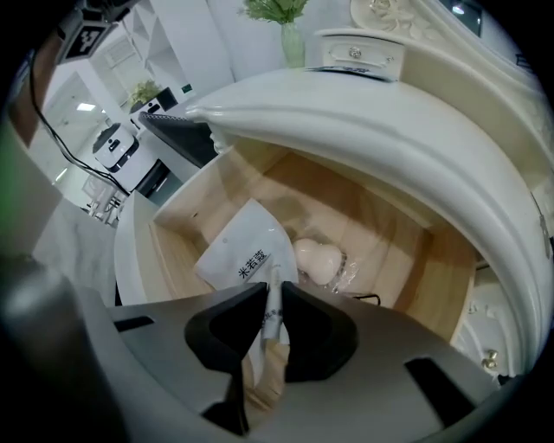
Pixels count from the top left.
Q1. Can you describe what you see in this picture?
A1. My gripper is over an open wooden drawer in a white, ornate dresser, with a white packet bearing black Chinese characters and a pale pink rounded object inside, and a bright room behind.

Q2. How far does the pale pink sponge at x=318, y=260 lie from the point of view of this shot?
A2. 13.1 centimeters.

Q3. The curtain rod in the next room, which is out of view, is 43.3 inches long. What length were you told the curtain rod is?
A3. 43.3 inches.

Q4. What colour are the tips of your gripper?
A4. The tips of my gripper are black.

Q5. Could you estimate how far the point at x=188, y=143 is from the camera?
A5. 28.1 centimeters.

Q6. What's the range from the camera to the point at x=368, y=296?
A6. 12.1 centimeters.

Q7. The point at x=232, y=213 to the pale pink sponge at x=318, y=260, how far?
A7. 14.6 centimeters.

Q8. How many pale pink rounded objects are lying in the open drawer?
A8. Just one.

